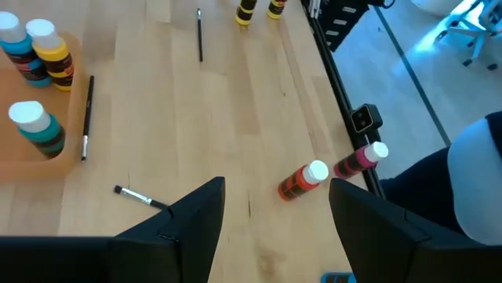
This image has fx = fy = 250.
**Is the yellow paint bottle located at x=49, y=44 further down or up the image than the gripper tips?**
up

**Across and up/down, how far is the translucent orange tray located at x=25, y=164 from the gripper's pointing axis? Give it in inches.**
left: 9.6 inches, then down: 2.1 inches

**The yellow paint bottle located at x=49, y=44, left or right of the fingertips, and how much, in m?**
left: 0.251 meters

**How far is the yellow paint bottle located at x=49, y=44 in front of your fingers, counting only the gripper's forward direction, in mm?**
221 millimeters

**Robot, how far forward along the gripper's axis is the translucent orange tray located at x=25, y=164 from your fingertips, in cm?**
13.7 centimeters

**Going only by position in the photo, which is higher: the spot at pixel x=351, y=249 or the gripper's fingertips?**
the gripper's fingertips

